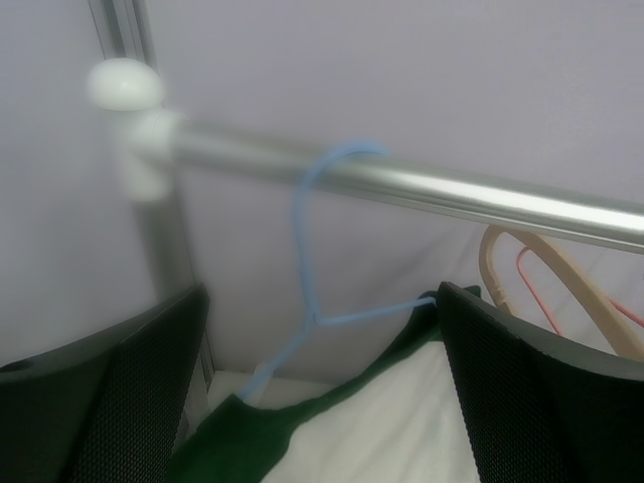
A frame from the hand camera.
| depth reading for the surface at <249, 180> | 17.2 inches. |
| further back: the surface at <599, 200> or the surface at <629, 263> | The surface at <629, 263>. |
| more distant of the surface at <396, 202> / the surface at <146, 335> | The surface at <396, 202>. |
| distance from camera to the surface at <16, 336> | 10.4 inches. |
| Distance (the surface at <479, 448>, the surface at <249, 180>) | 14.7 inches. |
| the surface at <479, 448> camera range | 4.3 inches. |
